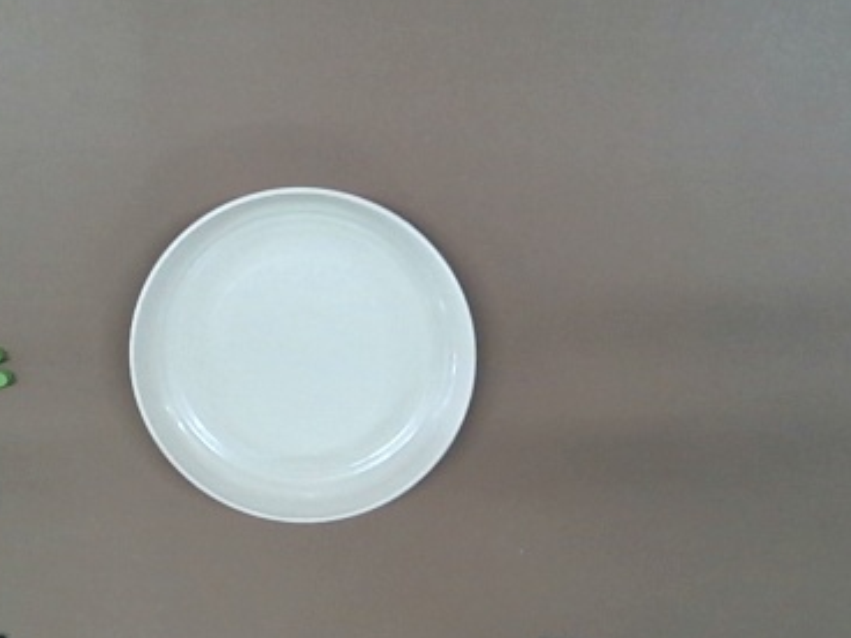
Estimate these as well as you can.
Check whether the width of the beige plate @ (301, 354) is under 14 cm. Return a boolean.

false

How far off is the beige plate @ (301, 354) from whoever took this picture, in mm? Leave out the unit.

531

